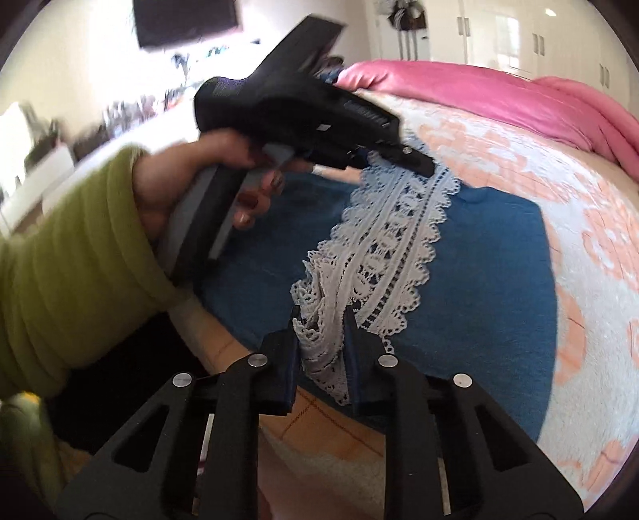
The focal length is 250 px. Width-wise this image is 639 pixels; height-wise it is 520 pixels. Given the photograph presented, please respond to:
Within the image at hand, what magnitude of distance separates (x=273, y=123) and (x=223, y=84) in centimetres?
4.0

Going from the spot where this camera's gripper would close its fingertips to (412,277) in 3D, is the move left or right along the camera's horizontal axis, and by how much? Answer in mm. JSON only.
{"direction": "right", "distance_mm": 61}

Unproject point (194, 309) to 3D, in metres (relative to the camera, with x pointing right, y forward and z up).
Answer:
(-0.111, 0.195, -0.047)

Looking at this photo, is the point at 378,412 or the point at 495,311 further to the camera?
the point at 495,311

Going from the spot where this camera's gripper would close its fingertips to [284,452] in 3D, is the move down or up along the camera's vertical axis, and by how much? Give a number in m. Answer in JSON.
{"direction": "down", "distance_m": 0.083}

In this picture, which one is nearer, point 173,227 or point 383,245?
point 173,227

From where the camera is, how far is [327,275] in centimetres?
14.6

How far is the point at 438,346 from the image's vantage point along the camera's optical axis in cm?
12.3

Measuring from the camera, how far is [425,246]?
0.550 ft

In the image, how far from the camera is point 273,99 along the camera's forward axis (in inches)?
4.21

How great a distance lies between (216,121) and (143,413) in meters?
0.139

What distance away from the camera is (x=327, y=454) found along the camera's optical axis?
10.7 centimetres

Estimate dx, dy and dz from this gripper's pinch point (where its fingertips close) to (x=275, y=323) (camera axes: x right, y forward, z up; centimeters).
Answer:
(-3.0, 2.7, -0.8)

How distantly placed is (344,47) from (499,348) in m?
3.215

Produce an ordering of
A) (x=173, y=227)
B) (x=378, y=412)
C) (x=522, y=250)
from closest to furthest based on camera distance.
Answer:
1. (x=378, y=412)
2. (x=173, y=227)
3. (x=522, y=250)

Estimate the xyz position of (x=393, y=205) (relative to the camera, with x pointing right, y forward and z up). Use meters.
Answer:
(0.058, 0.184, 0.039)

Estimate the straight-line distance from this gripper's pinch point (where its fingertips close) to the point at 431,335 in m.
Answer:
0.066

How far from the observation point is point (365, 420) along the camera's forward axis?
11.3 cm

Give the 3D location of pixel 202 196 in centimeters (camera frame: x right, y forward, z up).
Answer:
(-7.0, 13.2, 3.5)

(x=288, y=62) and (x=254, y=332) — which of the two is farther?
(x=254, y=332)

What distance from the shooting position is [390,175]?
0.642 feet

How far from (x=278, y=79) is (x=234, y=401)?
0.143 meters

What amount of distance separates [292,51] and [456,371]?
0.700 feet

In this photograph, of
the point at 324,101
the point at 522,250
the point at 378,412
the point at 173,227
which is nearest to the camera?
the point at 378,412

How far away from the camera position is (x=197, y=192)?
132 millimetres

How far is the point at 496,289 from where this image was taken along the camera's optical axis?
139 mm

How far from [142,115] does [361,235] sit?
159.6cm
